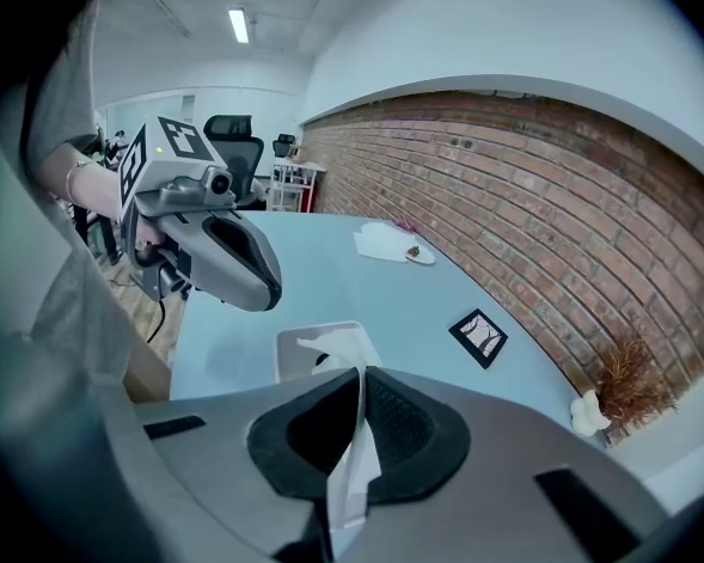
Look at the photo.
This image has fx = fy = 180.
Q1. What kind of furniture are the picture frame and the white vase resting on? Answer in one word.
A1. Table

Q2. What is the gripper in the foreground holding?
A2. It is holding a thin, white piece of tissue or cloth-like material.

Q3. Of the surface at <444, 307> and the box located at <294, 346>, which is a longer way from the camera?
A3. surface at <444, 307>

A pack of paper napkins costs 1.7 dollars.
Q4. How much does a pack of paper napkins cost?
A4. A pack of paper napkins costs 1.7 dollars.

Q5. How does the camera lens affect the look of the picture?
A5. The wide-angle lens bends straight lines and leaves dark corners around the view.

